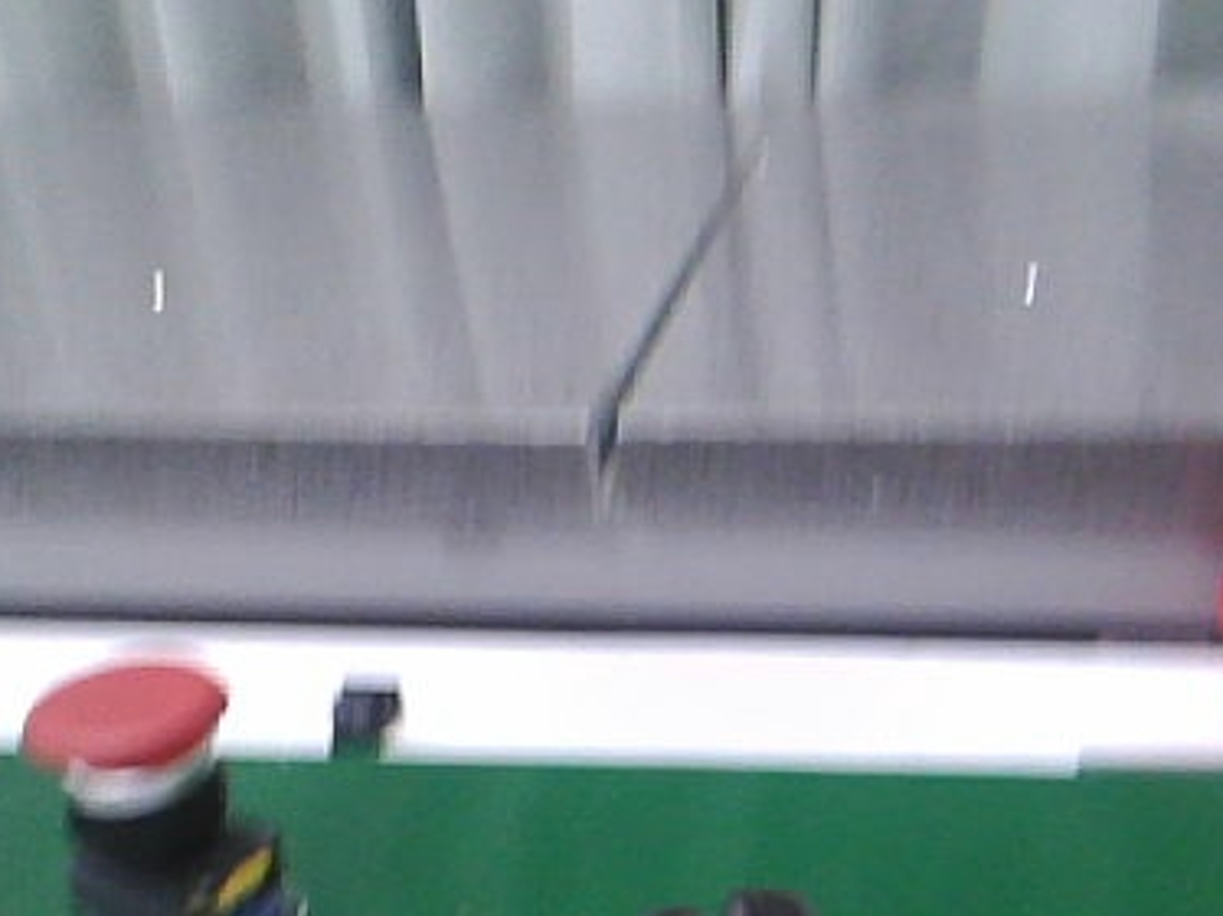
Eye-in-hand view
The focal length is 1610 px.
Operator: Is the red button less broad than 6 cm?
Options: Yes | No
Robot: Yes
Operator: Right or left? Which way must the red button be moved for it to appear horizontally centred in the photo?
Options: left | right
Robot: right
